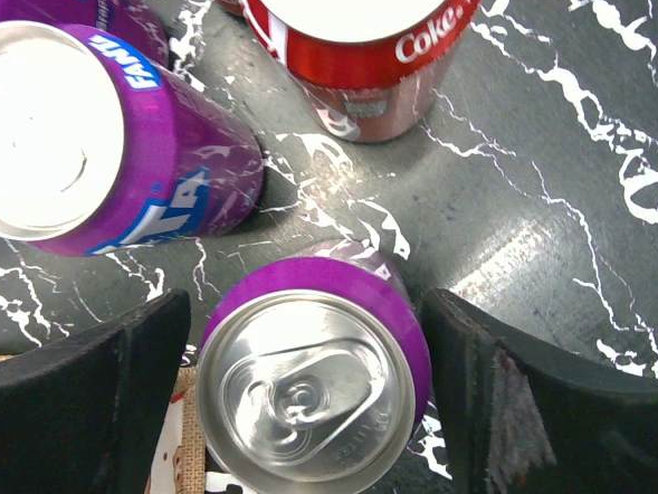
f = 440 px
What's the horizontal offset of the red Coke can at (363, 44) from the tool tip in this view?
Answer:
Right by 1.6 cm
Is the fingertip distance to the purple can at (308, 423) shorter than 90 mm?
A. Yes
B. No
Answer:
A. Yes
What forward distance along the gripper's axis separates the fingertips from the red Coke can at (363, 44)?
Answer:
1.5 cm
